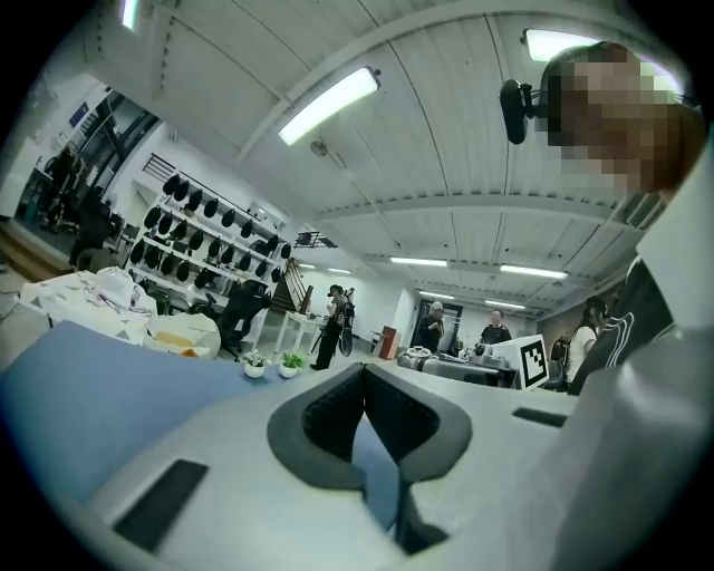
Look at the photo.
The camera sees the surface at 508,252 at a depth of 2.5 m.
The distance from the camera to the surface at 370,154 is 1.7 m.
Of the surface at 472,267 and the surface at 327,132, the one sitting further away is the surface at 472,267.
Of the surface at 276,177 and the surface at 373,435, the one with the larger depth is the surface at 276,177.
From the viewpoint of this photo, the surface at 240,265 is 2.0 m away.
